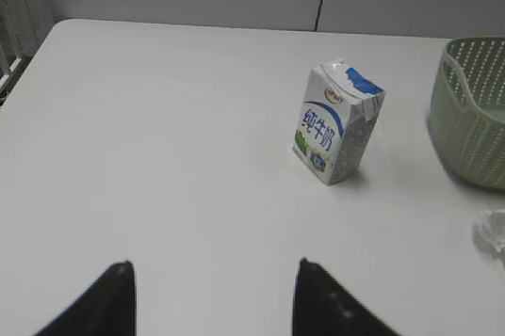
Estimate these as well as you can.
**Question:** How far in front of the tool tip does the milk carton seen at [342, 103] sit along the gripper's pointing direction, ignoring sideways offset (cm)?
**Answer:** 31.7cm along the approach axis.

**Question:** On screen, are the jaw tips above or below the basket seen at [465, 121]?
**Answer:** In the camera image, the jaw tips are below the basket seen at [465, 121].

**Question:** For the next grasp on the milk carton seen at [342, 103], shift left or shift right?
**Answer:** That's right.

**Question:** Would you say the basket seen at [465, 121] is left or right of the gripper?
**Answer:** Right, I think.

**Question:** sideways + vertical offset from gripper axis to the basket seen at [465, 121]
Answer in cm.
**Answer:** It's 24.1cm right and 3.5cm down in the gripper's frame.

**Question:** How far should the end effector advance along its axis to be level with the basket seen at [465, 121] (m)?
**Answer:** 0.331m forward.

